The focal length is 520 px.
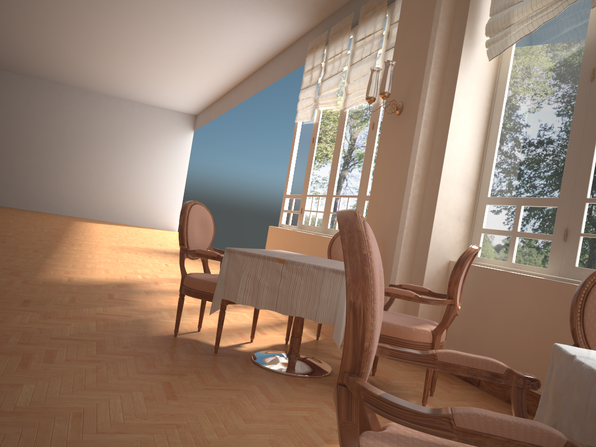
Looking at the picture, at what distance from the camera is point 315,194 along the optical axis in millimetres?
6863

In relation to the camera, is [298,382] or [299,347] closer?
[298,382]

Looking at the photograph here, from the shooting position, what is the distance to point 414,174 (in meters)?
3.95

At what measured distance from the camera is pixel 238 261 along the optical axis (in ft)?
9.92

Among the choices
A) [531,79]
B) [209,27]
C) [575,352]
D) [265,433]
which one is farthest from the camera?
[209,27]

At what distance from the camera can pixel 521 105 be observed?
12.1ft

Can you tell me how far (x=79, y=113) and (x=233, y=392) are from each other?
1574 centimetres

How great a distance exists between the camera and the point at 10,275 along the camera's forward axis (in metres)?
4.73

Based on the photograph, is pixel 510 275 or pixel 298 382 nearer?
pixel 298 382

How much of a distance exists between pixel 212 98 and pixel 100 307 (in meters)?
11.4

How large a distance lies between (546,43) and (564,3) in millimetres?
403

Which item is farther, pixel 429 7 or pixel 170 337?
pixel 429 7

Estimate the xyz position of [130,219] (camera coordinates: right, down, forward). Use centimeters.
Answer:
(-552, -35, 1697)

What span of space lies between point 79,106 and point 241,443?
16324 millimetres

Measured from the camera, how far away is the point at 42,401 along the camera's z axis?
6.88 feet

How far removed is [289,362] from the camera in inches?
124

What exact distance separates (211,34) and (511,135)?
22.6 ft

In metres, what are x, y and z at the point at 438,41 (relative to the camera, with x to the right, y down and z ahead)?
(1.08, -1.45, 3.95)

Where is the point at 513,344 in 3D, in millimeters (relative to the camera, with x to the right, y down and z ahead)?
(1347, 719, 3223)

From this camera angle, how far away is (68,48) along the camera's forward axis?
11730 mm

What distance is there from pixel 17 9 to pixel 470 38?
912cm

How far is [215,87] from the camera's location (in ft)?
42.9

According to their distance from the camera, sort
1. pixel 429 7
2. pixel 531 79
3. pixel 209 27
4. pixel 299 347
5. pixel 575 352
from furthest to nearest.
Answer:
pixel 209 27, pixel 429 7, pixel 531 79, pixel 299 347, pixel 575 352
